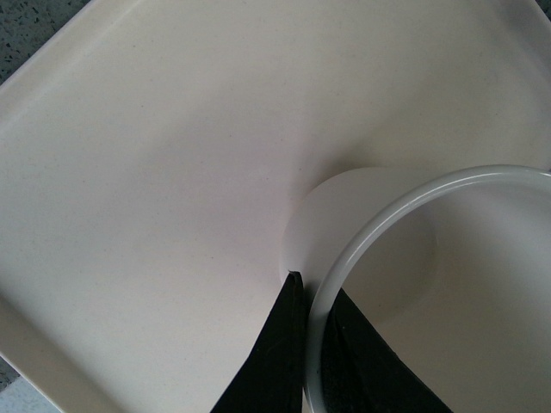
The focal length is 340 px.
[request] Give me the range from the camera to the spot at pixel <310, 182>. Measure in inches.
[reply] 6.7
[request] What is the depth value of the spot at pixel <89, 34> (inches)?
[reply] 6.4
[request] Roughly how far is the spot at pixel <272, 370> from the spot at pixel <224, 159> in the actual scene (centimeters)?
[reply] 12.3
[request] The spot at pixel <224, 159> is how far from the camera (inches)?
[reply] 6.7
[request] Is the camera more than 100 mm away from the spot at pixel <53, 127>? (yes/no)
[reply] yes
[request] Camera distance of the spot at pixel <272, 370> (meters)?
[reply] 0.063
